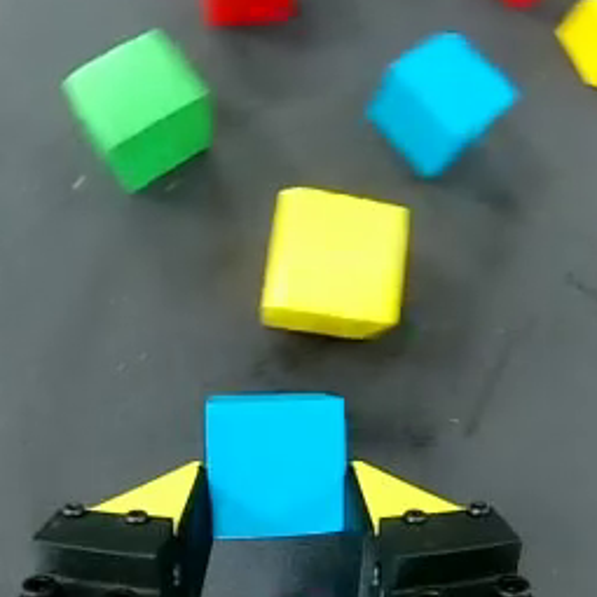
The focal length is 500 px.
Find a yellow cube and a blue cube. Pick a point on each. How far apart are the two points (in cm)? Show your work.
Yellow cube: at (338, 246), depth: about 11.6 cm
Blue cube: at (443, 94), depth: about 13.1 cm
Offset in the image plane: about 5.7 cm
Depth offset = 13.1 - 11.6 = 1.5 cm
Straight-line distance = sqrt(offset in the image plane^2 + depth offset^2) = sqrt(5.7^2 + 1.5^2) = 5.9 cm
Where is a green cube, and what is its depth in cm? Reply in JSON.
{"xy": [141, 101], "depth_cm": 12.0}
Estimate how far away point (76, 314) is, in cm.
13.6
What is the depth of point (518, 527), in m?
0.14
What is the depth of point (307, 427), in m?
0.10
